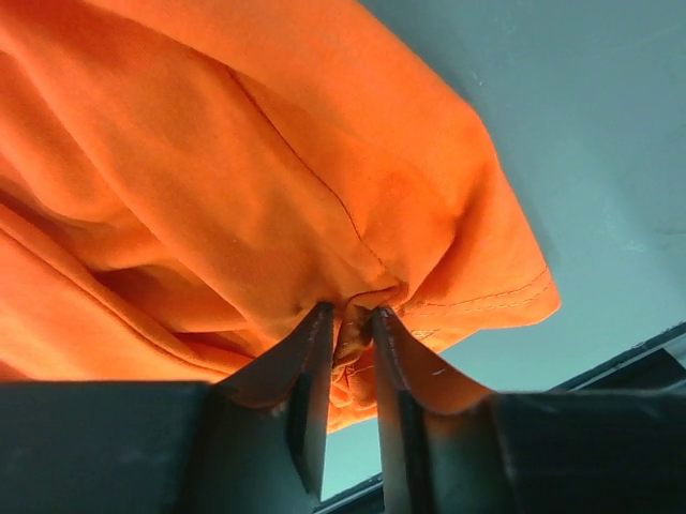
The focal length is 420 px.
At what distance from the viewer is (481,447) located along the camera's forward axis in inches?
1.31

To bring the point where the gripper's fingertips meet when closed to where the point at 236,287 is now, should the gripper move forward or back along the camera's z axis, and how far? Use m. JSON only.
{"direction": "back", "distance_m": 0.026}

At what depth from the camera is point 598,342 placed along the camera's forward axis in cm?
17.8

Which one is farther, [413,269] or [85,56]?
[413,269]

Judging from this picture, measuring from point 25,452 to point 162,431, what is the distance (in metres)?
0.010

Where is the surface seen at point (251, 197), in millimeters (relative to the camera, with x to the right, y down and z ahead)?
(-26, -16, 111)

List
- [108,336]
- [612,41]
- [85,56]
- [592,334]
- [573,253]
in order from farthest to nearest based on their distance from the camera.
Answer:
[592,334] > [573,253] > [108,336] > [612,41] > [85,56]

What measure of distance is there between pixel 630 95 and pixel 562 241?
4.9cm

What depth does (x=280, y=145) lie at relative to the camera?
0.349 feet

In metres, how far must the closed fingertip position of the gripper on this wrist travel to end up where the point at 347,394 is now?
0.037

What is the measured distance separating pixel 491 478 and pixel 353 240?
0.310 ft

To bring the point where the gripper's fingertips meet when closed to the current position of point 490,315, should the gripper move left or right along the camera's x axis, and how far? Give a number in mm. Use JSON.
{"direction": "right", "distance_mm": 47}

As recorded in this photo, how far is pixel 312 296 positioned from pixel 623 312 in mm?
128

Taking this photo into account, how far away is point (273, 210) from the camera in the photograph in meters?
0.114

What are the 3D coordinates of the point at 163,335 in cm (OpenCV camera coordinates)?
(-5.9, 2.5, 13.3)

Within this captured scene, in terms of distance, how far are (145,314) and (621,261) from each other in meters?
0.166

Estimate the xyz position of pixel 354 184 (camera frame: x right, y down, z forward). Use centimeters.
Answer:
(0.2, -2.0, 11.6)

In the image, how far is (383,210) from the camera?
12.1 centimetres

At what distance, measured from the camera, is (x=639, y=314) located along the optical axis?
169mm

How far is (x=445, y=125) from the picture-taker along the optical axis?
10.6 centimetres

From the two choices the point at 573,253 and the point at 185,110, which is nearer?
the point at 185,110

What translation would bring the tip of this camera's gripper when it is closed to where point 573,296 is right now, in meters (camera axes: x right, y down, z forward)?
(0.086, -0.004, 0.011)

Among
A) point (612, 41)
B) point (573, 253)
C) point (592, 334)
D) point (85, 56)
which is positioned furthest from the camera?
point (592, 334)

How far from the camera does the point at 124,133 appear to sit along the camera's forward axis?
0.095 m

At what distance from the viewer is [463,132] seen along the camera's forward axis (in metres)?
0.108

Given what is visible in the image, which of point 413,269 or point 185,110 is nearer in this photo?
point 185,110
